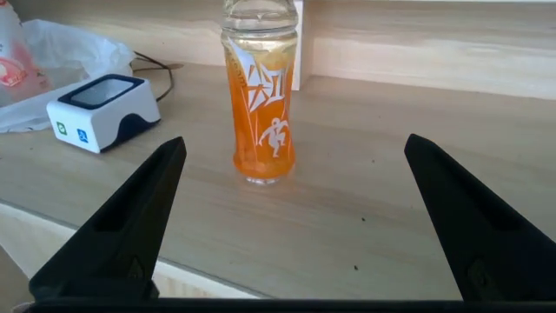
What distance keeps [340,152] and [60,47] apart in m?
0.630

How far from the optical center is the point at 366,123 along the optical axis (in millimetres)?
428

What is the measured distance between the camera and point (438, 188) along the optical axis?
10.1 centimetres

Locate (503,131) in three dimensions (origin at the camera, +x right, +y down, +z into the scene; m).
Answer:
(0.326, -0.036, 0.401)

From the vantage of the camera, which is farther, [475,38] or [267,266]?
[475,38]

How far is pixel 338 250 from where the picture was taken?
25.2 cm

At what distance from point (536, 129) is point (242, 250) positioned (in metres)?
0.446

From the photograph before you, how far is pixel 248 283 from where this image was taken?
23.1 cm

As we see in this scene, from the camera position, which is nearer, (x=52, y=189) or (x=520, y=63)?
(x=52, y=189)

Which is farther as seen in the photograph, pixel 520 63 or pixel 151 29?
pixel 151 29

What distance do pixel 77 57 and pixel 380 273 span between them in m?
0.710

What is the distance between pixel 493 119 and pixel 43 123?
67.7 cm

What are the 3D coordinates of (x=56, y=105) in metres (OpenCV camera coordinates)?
(-0.279, -0.066, 0.366)

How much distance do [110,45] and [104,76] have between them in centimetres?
21.9

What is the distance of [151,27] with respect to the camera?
72.2 cm

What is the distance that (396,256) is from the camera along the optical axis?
0.246m

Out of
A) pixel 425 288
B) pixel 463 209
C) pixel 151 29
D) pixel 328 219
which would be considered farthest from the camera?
pixel 151 29

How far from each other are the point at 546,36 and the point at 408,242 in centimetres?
42.6

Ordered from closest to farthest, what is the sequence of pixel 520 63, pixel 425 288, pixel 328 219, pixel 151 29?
pixel 425 288 → pixel 328 219 → pixel 520 63 → pixel 151 29

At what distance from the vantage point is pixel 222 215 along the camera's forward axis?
28.8cm

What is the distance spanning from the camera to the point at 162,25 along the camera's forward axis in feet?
2.317

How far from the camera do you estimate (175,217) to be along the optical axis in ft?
0.938

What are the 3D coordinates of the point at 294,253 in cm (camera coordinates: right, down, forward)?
(1.8, 8.5, 25.2)
